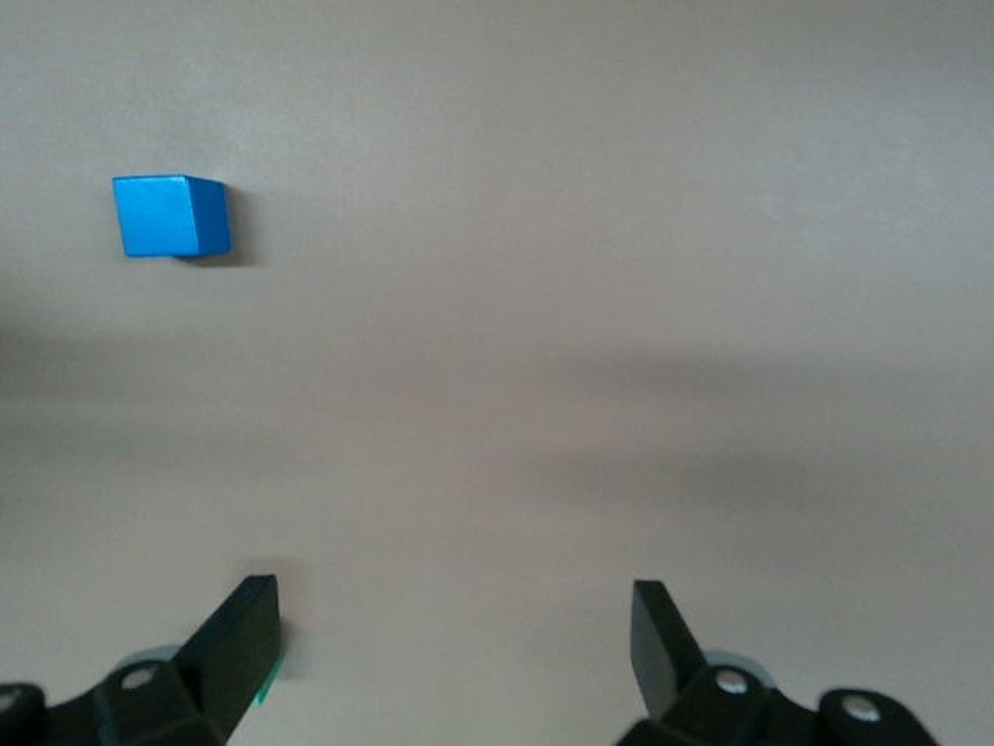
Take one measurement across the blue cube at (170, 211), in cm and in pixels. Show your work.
Real span ~ 4.9 cm
Edges: (170, 176), (172, 255)
Span in pixels = sqrt((172 - 170)**2 + (255 - 176)**2) = 79 px
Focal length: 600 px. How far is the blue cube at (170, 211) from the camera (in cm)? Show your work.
Depth = focal length * real span / span in pixels = 600 * 4.9 / 79 = 37.2 cm
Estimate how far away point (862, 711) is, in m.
0.09
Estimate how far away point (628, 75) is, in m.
0.40
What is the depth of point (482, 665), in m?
0.52
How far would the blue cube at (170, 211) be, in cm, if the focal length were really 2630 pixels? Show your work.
Depth = focal length * real span / span in pixels = 2630 * 4.9 / 79 = 163.1 cm
